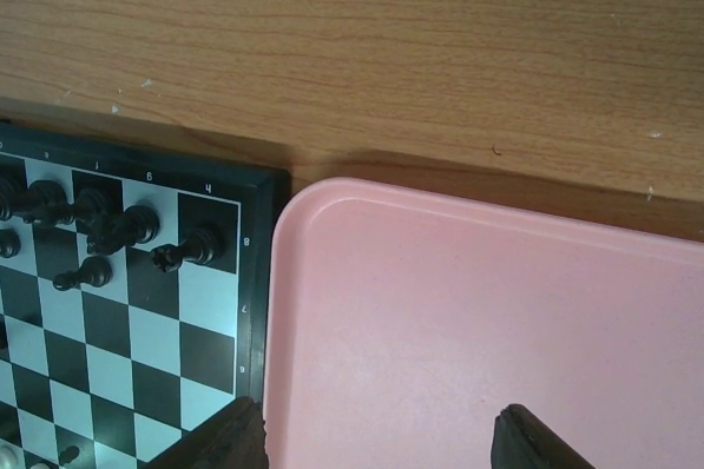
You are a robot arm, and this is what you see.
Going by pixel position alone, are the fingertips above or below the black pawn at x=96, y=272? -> Below
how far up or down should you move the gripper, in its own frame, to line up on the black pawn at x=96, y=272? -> 2.9 cm down
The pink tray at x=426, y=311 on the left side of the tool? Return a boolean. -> False
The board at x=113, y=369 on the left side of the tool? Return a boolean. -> True
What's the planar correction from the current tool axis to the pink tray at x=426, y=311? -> 1.7 cm right, 3.0 cm down
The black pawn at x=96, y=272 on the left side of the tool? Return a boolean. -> True
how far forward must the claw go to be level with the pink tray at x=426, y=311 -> 9.5 cm
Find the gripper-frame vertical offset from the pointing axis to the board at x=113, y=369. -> 8.7 cm down
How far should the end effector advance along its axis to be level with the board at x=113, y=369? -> 12.4 cm
